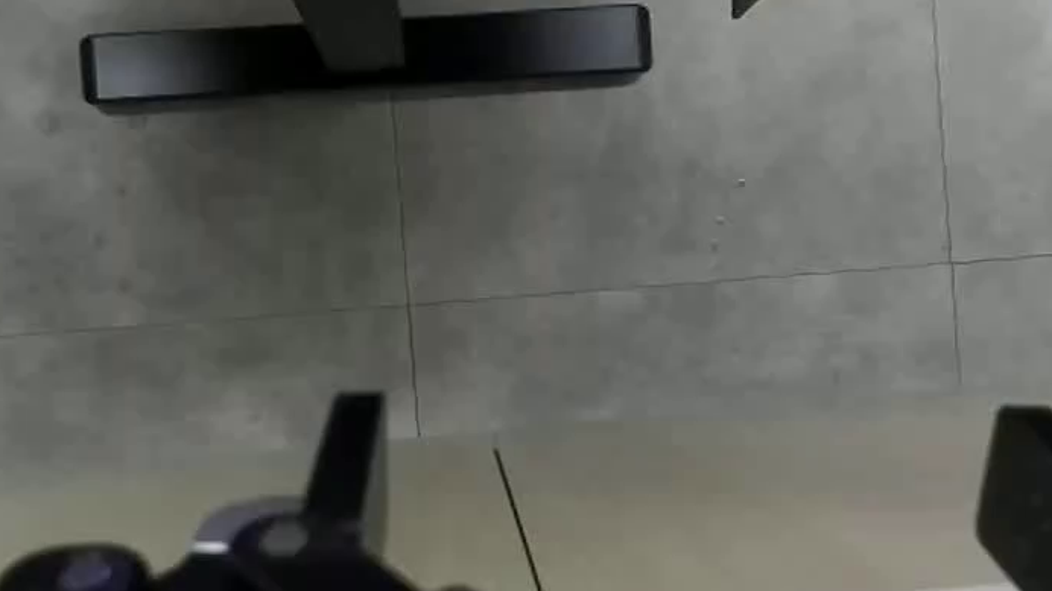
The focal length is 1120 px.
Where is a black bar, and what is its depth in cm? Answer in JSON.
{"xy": [569, 47], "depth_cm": 120.0}
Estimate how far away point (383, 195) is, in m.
1.229
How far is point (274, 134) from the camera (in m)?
1.224
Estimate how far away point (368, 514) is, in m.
0.128
